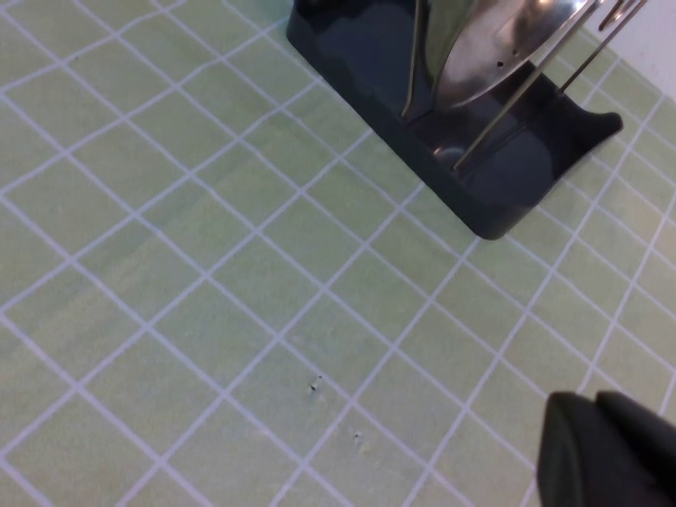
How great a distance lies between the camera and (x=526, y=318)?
0.380 metres

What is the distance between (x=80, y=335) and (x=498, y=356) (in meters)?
0.218

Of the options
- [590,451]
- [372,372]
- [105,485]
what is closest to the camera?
[590,451]

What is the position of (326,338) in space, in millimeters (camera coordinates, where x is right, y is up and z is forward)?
(-5, -37, 329)

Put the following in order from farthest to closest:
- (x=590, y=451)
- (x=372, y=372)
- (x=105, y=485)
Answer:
(x=372, y=372), (x=105, y=485), (x=590, y=451)

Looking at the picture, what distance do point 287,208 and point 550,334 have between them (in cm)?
17.1

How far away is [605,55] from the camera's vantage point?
547mm

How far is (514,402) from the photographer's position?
349 mm

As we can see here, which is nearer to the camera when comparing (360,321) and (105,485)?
(105,485)

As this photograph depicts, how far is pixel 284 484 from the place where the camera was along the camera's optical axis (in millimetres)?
288

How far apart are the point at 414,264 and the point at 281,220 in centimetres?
8.1

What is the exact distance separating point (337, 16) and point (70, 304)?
28.0 cm

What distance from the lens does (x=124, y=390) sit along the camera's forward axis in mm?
284

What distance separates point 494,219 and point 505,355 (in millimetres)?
80

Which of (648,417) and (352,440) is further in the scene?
(352,440)

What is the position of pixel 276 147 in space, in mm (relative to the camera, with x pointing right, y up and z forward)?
(-35, 71, 378)

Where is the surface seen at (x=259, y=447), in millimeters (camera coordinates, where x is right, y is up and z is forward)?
(-35, -82, 292)

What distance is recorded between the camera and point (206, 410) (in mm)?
292

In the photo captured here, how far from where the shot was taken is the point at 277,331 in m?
0.322

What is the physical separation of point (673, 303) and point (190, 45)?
13.84 inches

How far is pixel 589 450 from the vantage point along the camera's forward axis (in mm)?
93

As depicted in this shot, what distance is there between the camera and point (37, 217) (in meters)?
0.308

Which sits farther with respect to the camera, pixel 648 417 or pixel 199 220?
pixel 199 220
